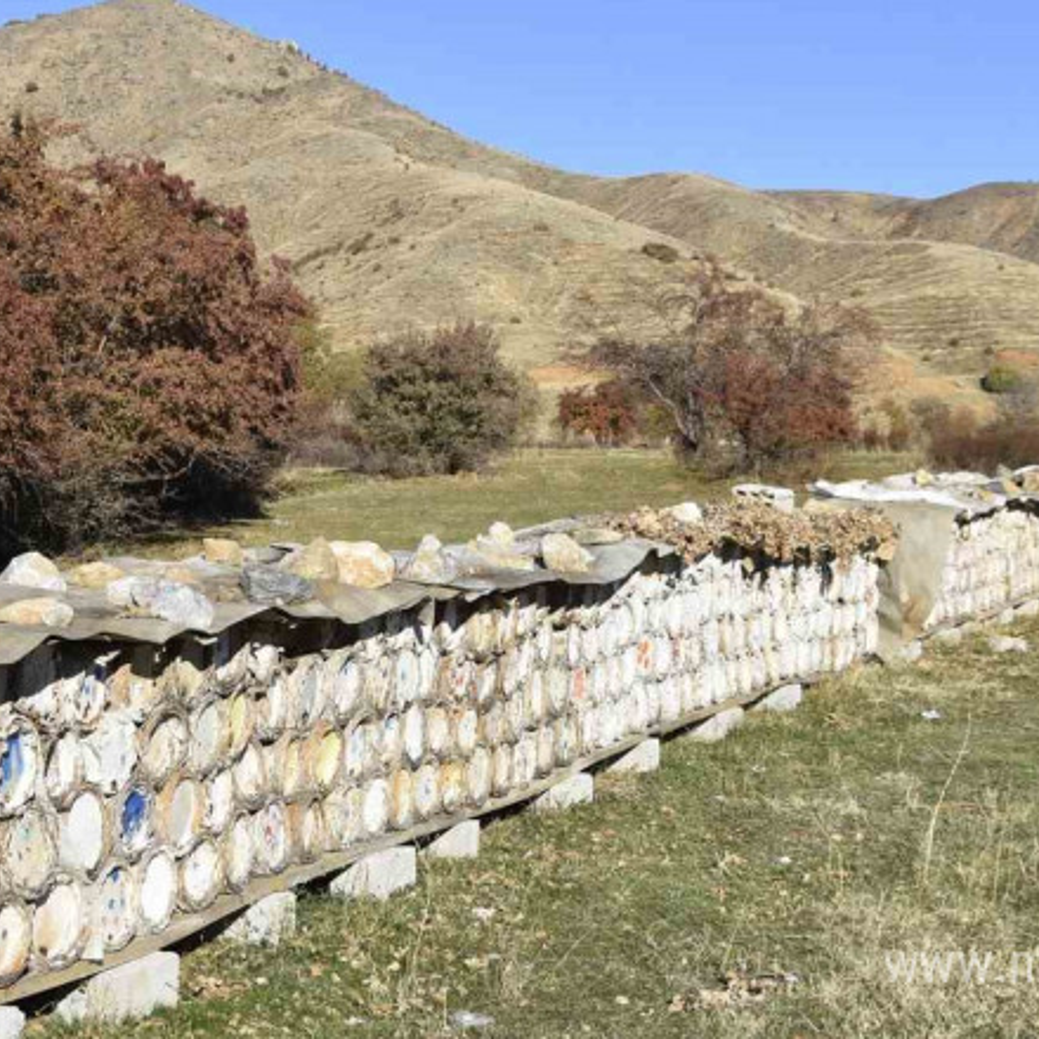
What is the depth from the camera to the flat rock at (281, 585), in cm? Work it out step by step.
Edge pixels: (240, 579), (312, 592)
Actual size parallel to the image plane ≈ 25.3 cm
Size in pixels = √((312 - 240)² + (592 - 579)²) = 73 px
Focal length ≈ 1440 px
Depth = focal length × actual size / size in pixels = 1440 × 25.3 / 73 = 499.1 cm
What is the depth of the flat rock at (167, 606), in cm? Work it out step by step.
Edge pixels: (105, 586), (214, 621)
Actual size parallel to the image plane ≈ 35.1 cm
Size in pixels = √((214 - 105)² + (621 - 586)²) = 114 px
Depth = focal length × actual size / size in pixels = 1440 × 35.1 / 114 = 443.4 cm
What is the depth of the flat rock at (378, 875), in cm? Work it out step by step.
Edge pixels: (327, 890), (418, 862)
Actual size parallel to the image plane ≈ 35.6 cm
Size in pixels = √((418 - 327)² + (890 - 862)²) = 95 px
Depth = focal length × actual size / size in pixels = 1440 × 35.6 / 95 = 539.6 cm
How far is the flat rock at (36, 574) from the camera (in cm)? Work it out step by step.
Edge pixels: (0, 575), (67, 586)
Actual size parallel to the image plane ≈ 23.0 cm
Size in pixels = √((67 - 0)² + (586 - 575)²) = 68 px
Depth = focal length × actual size / size in pixels = 1440 × 23.0 / 68 = 487.1 cm
